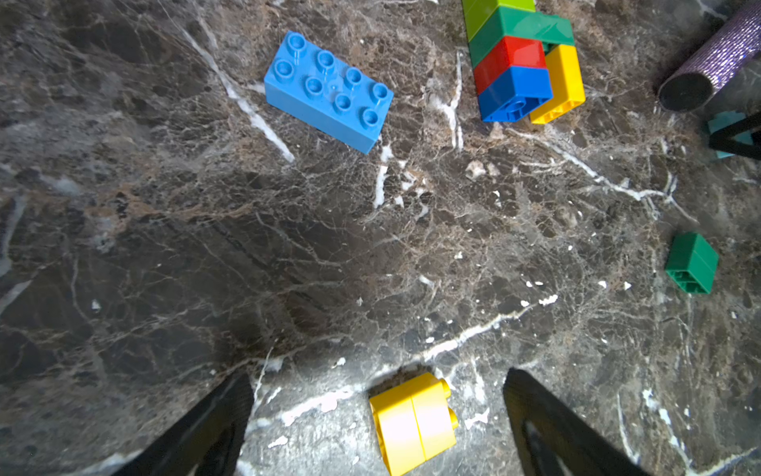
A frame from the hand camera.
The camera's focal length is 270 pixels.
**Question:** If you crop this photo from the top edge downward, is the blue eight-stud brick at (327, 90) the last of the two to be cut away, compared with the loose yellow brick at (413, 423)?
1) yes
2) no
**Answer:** 2

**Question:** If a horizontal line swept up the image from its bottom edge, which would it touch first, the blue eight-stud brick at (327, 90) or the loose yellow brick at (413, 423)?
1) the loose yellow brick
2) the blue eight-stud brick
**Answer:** 1

